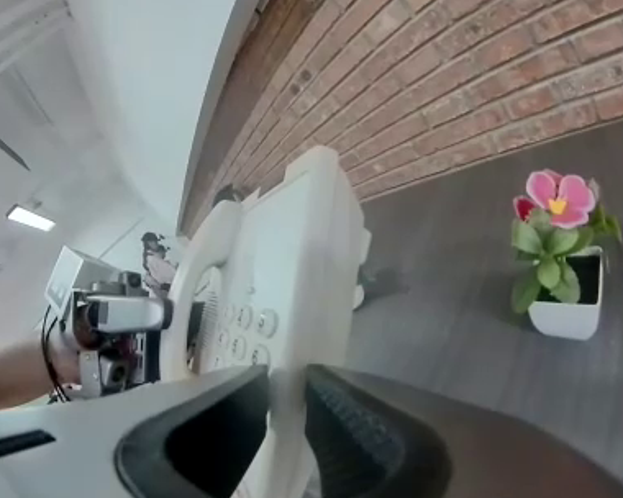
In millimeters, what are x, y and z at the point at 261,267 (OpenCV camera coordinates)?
(-29, 11, 142)

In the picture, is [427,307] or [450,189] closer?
[427,307]

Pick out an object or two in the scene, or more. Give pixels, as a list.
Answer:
- white pot [564, 320]

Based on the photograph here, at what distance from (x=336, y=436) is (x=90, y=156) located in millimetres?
4356

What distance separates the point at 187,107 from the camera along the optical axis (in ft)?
2.905

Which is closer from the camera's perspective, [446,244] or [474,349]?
[474,349]

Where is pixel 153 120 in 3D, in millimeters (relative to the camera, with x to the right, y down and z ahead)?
(-918, -766, 1188)

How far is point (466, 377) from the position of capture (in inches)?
9.23

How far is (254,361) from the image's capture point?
0.124 metres

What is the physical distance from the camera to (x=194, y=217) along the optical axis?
272.5cm

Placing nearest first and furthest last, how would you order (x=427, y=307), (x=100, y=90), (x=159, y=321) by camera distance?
(x=159, y=321) < (x=427, y=307) < (x=100, y=90)

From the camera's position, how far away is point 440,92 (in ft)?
1.575

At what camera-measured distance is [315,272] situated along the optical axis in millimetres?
124

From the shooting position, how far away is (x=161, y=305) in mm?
166

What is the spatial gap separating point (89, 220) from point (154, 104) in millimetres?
3894

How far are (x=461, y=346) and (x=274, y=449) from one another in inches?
10.06

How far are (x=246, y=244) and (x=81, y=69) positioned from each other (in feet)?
8.888

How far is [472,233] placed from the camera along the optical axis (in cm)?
39.0
